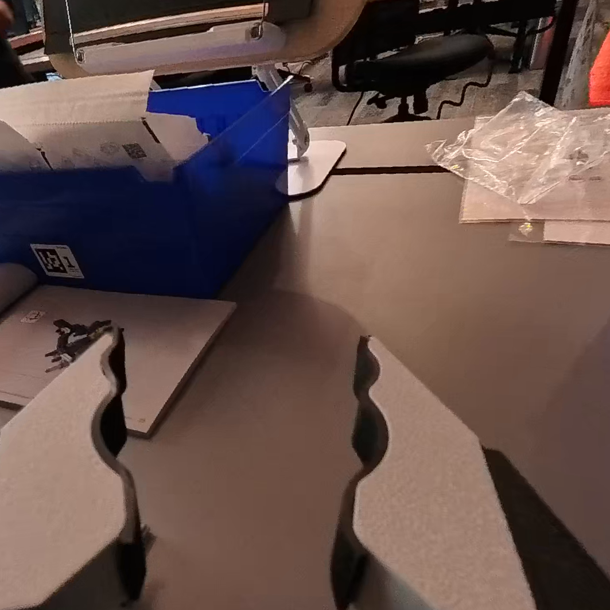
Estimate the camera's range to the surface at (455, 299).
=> Approximately 31.6 centimeters.
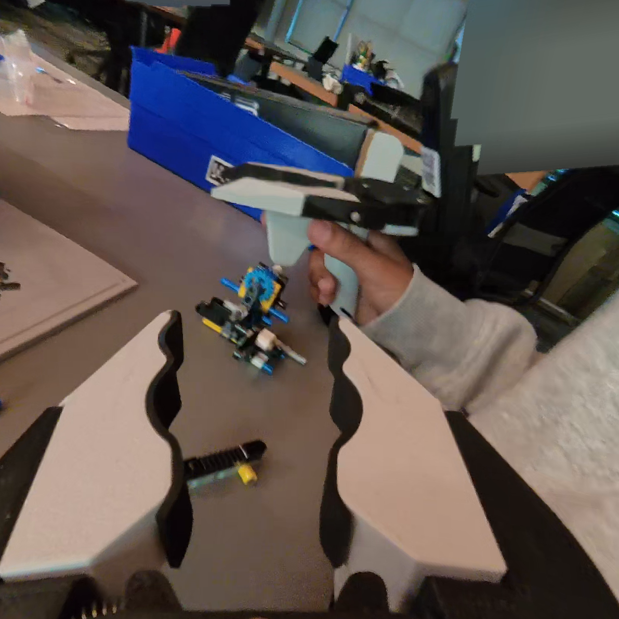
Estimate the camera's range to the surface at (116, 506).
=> Approximately 6.4 centimeters.
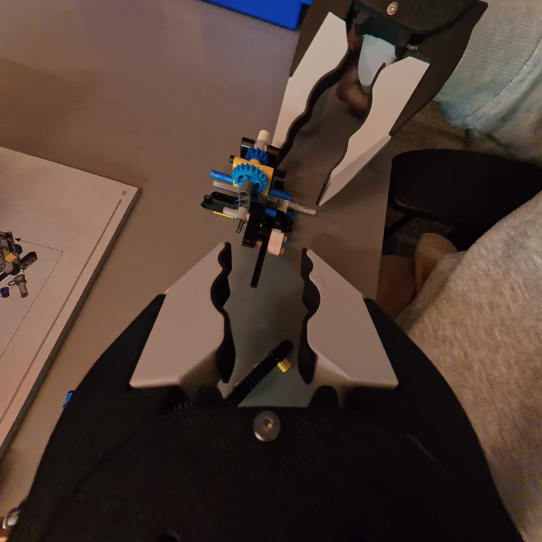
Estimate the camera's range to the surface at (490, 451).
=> Approximately 11.2 centimeters.
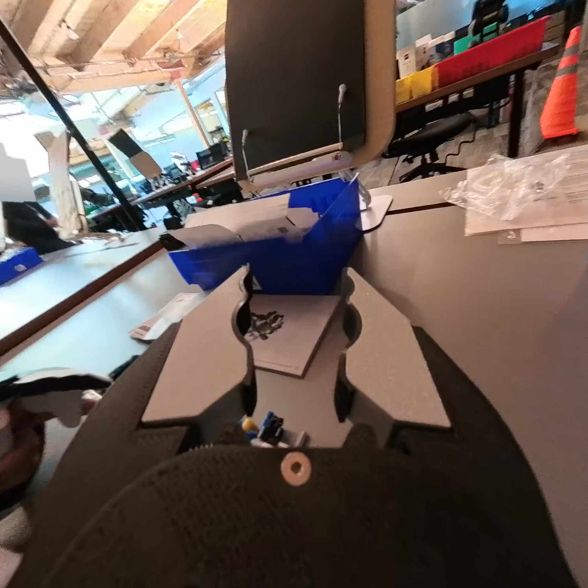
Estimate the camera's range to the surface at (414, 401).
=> Approximately 6.6 centimeters.
